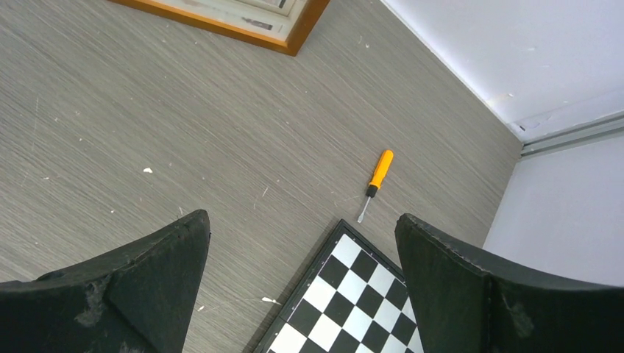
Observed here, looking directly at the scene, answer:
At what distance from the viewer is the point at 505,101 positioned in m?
0.65

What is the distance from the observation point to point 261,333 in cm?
41.2

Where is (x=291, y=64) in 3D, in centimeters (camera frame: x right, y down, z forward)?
(-2.6, -18.4, 50.4)

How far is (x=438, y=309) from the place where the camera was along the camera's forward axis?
102 millimetres

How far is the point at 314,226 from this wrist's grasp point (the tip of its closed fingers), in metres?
0.32

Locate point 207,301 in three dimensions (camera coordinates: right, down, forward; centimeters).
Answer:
(-12.5, 15.2, 39.6)

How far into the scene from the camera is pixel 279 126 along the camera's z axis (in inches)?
18.73

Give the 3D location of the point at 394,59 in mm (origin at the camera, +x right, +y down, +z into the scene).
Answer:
(159, -225, 587)

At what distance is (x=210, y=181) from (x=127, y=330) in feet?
1.16

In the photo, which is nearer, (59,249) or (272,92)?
(59,249)

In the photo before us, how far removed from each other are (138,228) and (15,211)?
12.3cm

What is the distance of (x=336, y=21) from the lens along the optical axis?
55.5 centimetres

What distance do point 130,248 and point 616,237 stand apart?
602 millimetres

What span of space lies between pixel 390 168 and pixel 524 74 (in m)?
0.33

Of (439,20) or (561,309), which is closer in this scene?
(561,309)

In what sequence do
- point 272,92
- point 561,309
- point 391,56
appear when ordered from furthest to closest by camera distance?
point 391,56, point 272,92, point 561,309

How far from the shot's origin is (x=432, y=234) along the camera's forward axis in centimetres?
11.1

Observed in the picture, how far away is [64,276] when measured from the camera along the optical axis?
74mm

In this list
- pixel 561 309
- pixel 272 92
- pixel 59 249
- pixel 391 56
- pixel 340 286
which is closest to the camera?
pixel 561 309

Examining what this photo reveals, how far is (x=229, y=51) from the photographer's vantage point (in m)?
0.47

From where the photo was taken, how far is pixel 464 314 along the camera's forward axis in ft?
0.28

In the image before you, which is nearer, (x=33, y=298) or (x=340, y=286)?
(x=33, y=298)

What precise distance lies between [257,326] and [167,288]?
344mm

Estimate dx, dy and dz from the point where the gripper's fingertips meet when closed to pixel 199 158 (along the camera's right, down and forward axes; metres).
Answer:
(-0.142, -0.047, 0.274)

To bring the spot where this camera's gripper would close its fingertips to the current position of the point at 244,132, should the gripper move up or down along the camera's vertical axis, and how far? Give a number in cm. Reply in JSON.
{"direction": "up", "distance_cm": 8.6}

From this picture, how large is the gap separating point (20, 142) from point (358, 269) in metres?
0.45

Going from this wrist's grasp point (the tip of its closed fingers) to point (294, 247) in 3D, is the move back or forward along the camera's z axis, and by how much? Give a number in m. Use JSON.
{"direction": "forward", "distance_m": 0.301}
